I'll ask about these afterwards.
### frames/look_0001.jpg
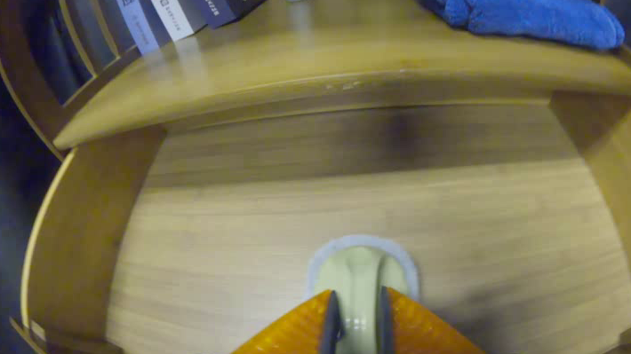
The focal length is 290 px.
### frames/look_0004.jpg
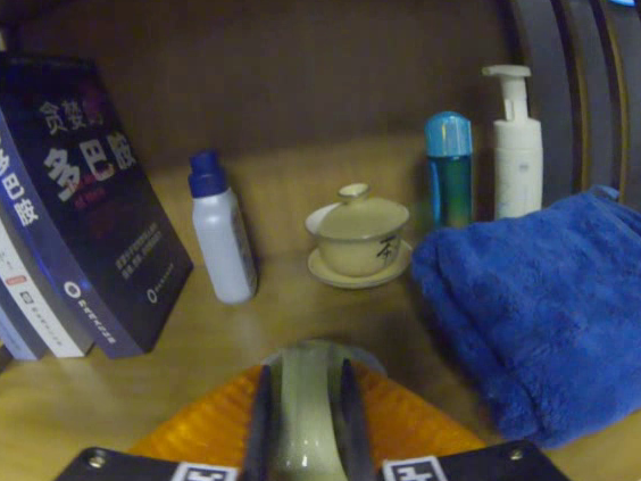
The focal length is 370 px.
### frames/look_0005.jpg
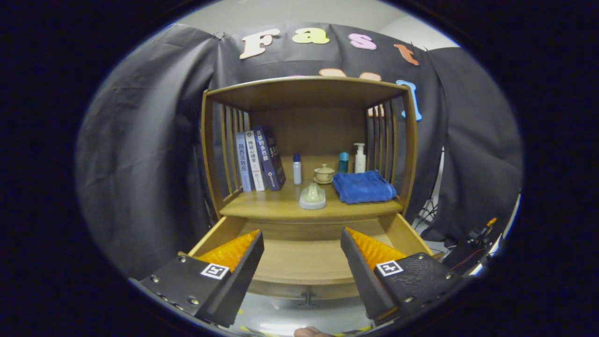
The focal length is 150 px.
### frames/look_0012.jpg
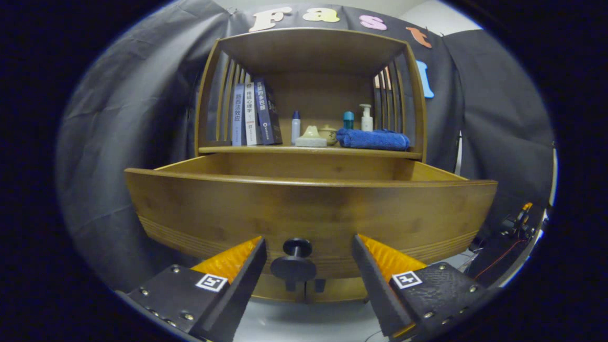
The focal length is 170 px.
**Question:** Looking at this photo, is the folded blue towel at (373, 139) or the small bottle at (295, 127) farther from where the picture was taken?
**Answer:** small bottle

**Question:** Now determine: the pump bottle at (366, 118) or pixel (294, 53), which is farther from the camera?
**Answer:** pump bottle at (366, 118)

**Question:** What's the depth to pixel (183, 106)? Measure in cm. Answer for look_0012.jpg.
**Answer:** 62.1

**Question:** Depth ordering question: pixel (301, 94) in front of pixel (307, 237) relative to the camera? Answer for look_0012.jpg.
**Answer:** No

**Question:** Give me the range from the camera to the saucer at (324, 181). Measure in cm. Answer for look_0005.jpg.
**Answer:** 60.2

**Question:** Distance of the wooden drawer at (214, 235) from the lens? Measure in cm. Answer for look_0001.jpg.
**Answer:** 24.2

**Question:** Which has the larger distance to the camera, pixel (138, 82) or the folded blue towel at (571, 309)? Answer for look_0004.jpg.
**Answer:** pixel (138, 82)

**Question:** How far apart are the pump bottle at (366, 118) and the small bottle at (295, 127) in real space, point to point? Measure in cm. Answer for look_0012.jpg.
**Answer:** 26.5

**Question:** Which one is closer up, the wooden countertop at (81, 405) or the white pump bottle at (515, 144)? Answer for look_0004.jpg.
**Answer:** wooden countertop

